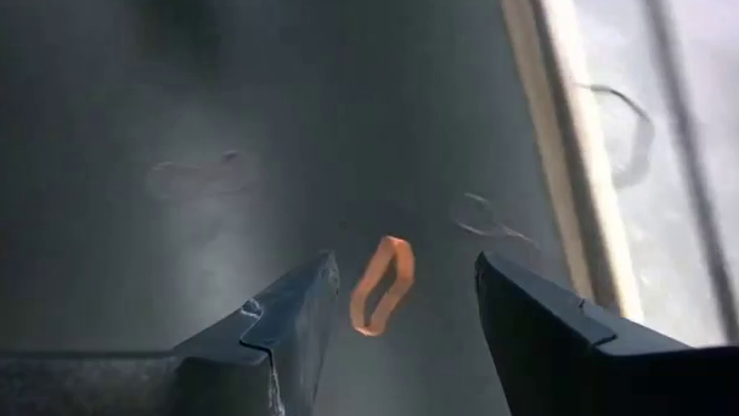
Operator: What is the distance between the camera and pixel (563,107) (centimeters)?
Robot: 34.6 cm from the camera.
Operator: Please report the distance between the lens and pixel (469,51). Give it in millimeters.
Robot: Somewhere near 354 mm.
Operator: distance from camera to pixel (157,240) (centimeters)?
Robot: The depth is 30.0 cm.
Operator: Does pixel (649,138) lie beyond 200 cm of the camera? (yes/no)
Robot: No.
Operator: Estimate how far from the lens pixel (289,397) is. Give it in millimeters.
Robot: I'd say 68 mm.
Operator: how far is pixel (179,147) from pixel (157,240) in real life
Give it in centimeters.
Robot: Just about 7.3 cm.
